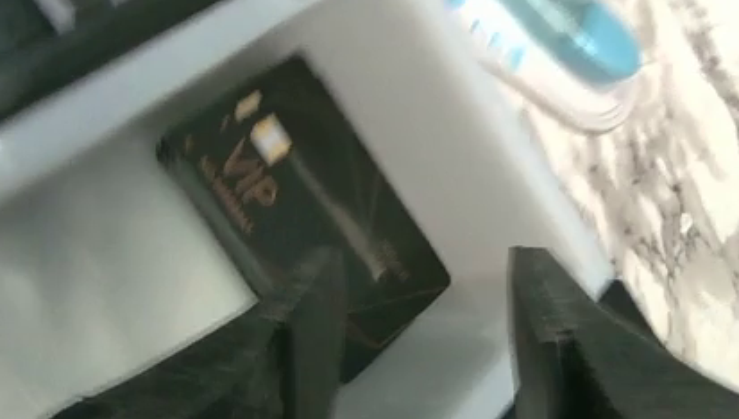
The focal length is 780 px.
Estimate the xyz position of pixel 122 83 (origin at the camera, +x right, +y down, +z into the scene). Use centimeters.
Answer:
(-5.0, -2.6, 16.5)

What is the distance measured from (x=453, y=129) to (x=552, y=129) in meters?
0.119

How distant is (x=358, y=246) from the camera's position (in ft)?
0.829

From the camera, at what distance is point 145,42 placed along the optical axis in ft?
0.557

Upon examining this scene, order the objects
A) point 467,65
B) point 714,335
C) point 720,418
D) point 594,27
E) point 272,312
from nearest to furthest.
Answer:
point 720,418
point 272,312
point 467,65
point 594,27
point 714,335

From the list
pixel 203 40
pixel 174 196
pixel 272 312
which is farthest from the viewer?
pixel 174 196

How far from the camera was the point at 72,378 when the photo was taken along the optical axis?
22.6 cm

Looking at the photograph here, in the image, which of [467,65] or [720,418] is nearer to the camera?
[720,418]

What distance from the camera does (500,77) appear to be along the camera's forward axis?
31.2 centimetres

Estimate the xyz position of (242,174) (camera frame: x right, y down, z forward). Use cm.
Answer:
(-3.7, -1.1, 24.0)

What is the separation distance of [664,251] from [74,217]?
250 millimetres

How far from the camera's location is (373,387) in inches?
9.28

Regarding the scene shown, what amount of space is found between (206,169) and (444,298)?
8.7 centimetres

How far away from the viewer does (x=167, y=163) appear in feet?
0.790

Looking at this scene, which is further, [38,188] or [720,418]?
[38,188]

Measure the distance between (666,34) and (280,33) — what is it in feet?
0.711

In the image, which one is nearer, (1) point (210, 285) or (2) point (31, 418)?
(2) point (31, 418)

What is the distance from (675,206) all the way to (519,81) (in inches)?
4.18

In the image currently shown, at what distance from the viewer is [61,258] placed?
22.8 centimetres

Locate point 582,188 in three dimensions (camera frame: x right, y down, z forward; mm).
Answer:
(92, -9, 328)

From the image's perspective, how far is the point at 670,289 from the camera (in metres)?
0.346

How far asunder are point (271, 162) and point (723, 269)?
24.3 cm

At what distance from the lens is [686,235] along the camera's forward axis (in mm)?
357
